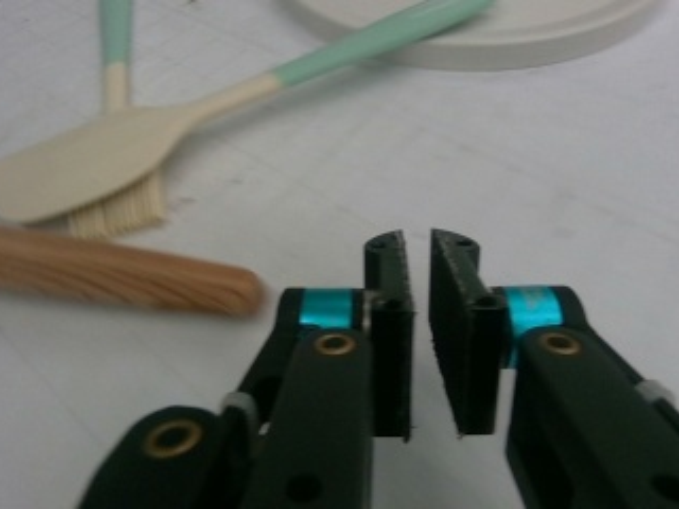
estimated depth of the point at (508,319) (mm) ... 74
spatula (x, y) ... (111,153)
